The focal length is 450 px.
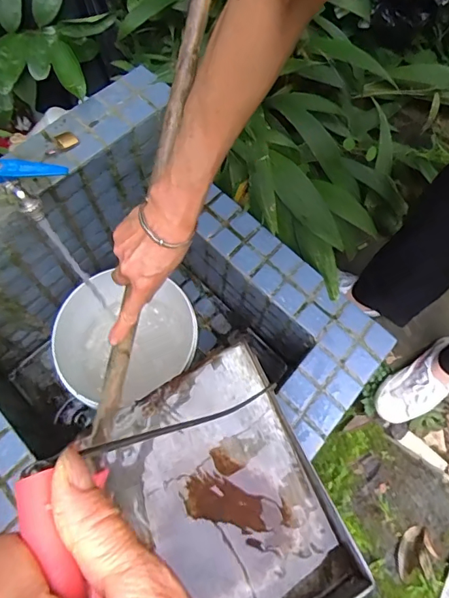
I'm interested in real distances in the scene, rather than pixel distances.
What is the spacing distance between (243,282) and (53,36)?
50.4 centimetres

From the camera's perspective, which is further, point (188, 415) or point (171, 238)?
point (188, 415)

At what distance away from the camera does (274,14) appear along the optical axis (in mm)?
304

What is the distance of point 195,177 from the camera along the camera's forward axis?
39.5cm

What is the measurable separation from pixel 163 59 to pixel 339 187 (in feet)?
1.392

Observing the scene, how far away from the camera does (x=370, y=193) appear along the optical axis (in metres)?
0.915

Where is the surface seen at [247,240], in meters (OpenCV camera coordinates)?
(0.042, -0.110, 0.807)

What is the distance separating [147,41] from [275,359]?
2.370 ft

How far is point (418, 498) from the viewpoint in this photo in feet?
3.265

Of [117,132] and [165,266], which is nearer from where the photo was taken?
[165,266]

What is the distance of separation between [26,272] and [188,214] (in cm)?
43.6

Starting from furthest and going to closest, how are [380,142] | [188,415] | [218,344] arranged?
[218,344]
[380,142]
[188,415]

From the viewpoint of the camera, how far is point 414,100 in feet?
2.950

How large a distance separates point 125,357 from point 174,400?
0.811 ft

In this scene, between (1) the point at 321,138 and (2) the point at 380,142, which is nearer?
(1) the point at 321,138

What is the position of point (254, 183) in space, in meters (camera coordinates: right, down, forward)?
(0.056, -0.214, 0.796)

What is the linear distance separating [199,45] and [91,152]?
27.3 cm

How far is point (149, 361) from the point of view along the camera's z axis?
0.945 meters

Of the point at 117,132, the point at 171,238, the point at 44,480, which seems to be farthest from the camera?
the point at 117,132

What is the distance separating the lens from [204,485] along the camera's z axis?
2.287 ft

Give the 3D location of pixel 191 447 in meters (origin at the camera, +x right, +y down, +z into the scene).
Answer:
(-0.046, 0.203, 0.707)

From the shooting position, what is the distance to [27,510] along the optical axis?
17.2cm

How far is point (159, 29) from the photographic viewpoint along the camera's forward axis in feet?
2.624
